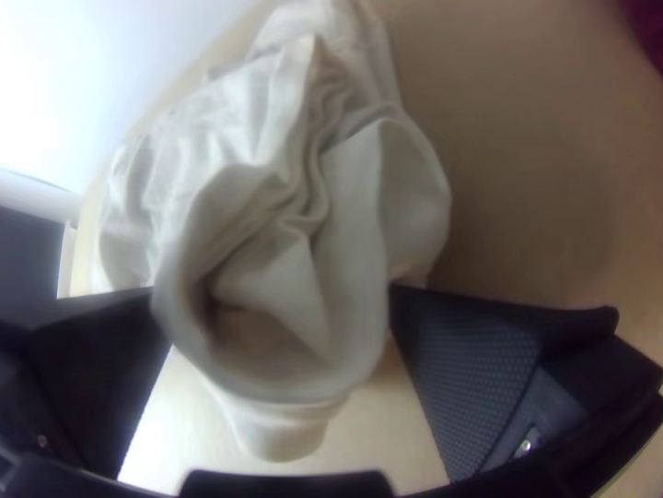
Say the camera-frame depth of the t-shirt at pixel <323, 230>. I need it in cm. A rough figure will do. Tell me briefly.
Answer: Close to 9 centimetres.
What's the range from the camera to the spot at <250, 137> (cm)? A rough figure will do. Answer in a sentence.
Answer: It's about 10 centimetres away.
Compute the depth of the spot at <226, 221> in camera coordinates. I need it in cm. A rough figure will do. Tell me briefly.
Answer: Somewhere near 8 centimetres.
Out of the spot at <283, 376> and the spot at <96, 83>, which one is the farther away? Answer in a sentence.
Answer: The spot at <96, 83> sits farther back.
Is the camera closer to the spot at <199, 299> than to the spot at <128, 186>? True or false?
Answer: True.
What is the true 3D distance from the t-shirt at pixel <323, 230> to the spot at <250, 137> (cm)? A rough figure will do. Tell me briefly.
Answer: Roughly 4 centimetres in a straight line.
